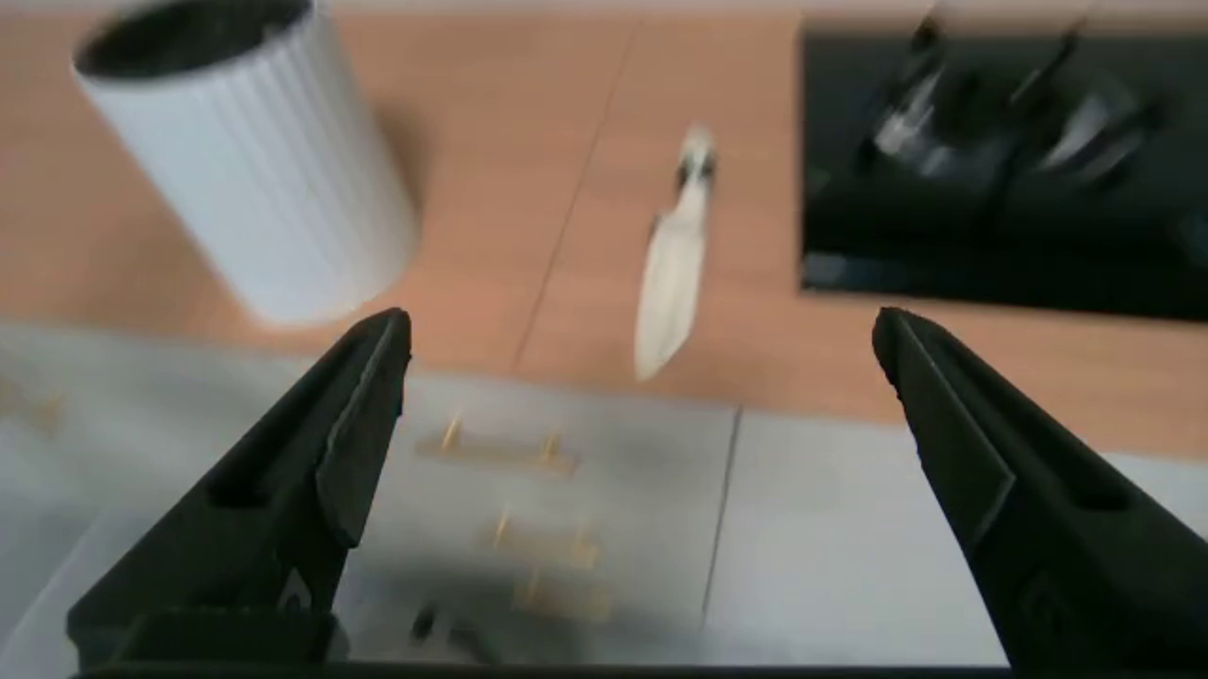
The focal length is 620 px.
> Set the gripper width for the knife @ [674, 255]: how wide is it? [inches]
Roughly 1.8 in.
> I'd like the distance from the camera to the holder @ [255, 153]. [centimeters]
Its depth is about 38.0 cm.
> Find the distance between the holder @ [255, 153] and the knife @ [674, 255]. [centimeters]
They're about 30.4 cm apart.
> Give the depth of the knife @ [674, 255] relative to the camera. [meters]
The camera is 0.502 m from the knife @ [674, 255].
